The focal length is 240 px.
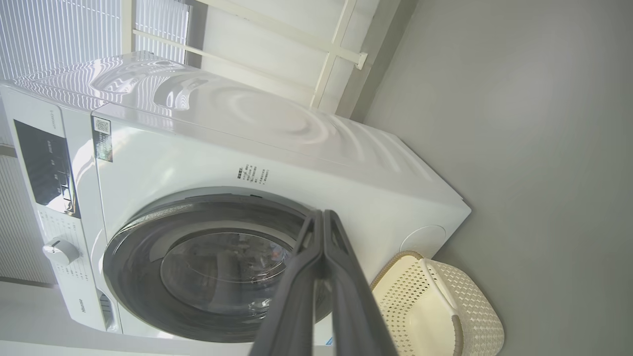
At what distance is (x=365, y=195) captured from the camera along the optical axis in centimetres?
45.7

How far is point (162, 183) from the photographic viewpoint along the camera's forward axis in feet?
1.29

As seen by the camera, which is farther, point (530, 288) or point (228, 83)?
point (228, 83)

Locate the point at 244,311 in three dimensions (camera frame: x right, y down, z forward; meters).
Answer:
(-0.184, 0.300, 0.638)

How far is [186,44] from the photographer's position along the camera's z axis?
109.4 cm

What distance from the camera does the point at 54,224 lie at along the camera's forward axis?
0.42m

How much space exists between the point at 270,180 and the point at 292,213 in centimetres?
6.8

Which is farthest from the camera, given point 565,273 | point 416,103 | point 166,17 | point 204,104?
point 166,17

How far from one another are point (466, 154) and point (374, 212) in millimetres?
313

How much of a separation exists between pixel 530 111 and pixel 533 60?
112 mm

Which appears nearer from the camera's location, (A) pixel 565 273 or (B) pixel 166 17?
(A) pixel 565 273

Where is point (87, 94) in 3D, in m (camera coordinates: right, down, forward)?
(-0.342, -0.157, 0.354)

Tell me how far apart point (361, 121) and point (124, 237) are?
1064 mm

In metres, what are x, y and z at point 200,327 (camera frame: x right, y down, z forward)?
(-0.285, 0.325, 0.604)

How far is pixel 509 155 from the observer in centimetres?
48.8

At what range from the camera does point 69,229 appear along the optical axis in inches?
16.77

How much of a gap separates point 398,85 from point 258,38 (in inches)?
26.76

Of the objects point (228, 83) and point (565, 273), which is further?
point (228, 83)

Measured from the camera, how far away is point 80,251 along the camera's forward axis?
45.6cm

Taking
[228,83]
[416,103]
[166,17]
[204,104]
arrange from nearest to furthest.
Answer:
[204,104], [228,83], [416,103], [166,17]

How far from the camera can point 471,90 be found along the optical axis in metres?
0.61

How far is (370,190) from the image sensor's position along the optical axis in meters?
0.45

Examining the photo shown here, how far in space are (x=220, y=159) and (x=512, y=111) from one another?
596mm
